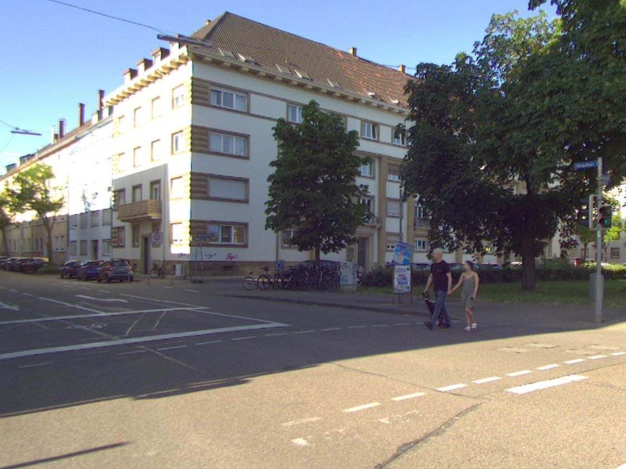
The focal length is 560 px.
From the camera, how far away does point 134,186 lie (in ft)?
156

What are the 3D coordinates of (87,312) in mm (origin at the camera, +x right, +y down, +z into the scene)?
(-6255, 2105, 16190)

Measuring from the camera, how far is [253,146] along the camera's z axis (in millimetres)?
41686

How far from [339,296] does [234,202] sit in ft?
69.3

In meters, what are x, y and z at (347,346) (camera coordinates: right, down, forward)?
(0.59, 1.84, 9.43)

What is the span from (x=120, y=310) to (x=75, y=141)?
54.3 meters

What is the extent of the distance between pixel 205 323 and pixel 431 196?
55.0 feet

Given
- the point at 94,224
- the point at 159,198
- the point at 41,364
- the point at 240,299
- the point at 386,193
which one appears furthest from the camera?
the point at 94,224

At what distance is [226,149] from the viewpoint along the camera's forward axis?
4580 cm

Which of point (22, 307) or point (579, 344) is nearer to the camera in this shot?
point (579, 344)

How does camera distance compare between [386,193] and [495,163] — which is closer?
[495,163]

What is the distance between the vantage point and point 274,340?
10136mm

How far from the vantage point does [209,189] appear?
39.7 m

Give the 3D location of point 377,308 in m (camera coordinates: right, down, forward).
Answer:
(2.06, 2.27, 17.47)

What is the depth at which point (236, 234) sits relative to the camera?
46568 millimetres

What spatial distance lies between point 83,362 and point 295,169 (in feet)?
63.2

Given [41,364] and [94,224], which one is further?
[94,224]

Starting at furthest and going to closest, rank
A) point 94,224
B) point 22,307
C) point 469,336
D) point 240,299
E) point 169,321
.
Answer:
point 94,224 → point 240,299 → point 22,307 → point 169,321 → point 469,336

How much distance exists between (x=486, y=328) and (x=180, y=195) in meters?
31.2

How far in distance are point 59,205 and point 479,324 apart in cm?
5264

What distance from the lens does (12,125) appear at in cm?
3631

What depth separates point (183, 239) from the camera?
129 feet

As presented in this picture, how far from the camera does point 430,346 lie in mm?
9246
